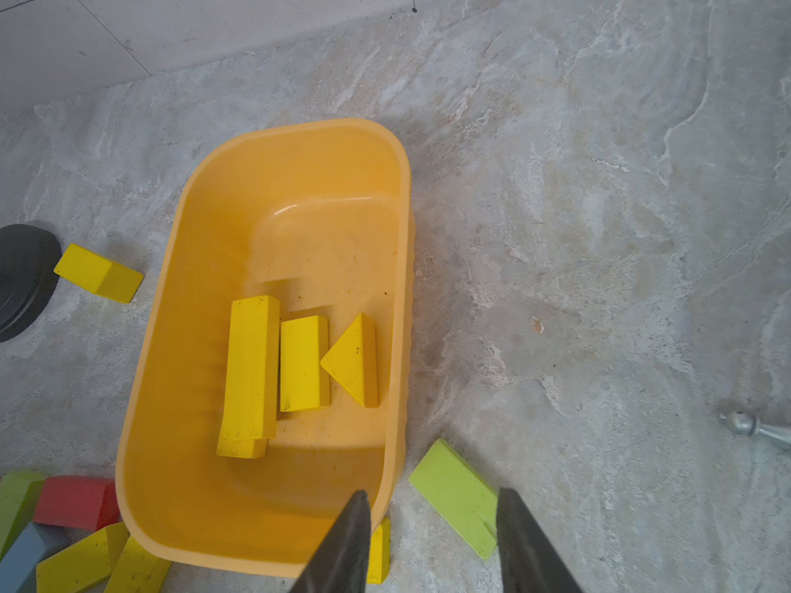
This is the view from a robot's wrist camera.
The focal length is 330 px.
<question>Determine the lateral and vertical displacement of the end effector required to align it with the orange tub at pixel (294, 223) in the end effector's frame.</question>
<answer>Roughly 4.8 inches to the left and 1.0 inches up.</answer>
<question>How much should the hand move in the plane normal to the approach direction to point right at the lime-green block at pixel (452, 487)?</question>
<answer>The in-plane displacement from the gripper axis to the lime-green block at pixel (452, 487) amounts to 0.4 inches to the right and 3.4 inches down.</answer>
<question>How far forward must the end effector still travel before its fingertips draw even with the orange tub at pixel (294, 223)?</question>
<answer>8.7 inches.</answer>
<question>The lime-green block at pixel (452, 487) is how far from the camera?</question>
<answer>Depth: 7.8 inches.</answer>
